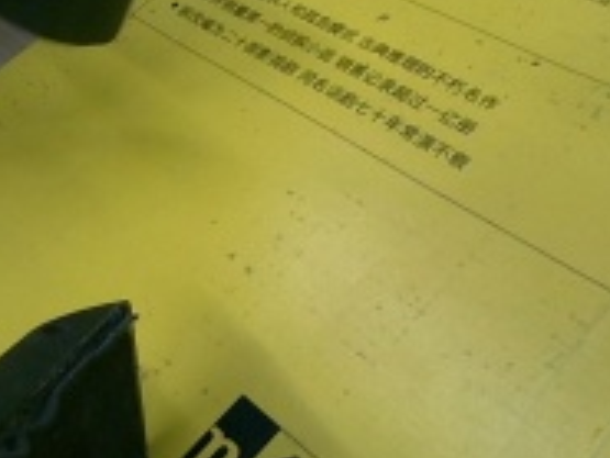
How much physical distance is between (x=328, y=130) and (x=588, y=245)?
1.84 inches

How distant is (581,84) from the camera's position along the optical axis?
0.107 m

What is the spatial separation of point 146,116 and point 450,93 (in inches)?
2.23

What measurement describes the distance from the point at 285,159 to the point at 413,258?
1.20 inches

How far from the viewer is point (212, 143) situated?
126mm

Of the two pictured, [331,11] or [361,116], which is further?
[331,11]

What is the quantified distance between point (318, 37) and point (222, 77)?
0.019 meters

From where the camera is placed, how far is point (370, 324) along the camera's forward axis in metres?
0.094

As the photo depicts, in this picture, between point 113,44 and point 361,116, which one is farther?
point 113,44

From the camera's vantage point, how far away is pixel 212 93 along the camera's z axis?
0.444 ft

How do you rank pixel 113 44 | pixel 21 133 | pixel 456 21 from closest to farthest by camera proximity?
pixel 456 21 → pixel 21 133 → pixel 113 44

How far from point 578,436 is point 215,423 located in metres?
0.046

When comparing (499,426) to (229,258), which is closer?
(499,426)

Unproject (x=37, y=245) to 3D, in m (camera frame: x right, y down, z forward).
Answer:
(-0.045, 0.003, 0.126)

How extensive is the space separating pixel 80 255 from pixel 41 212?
0.057 feet

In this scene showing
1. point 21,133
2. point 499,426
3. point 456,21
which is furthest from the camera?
point 21,133

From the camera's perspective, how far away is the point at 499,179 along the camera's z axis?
101mm

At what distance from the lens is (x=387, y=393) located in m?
0.088

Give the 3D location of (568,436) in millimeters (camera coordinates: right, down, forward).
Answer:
(31, 24, 79)

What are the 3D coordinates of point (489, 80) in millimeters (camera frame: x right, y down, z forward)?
(30, -24, 115)

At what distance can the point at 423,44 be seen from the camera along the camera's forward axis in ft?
0.413

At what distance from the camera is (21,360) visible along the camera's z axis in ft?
0.242

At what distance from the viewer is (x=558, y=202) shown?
96mm
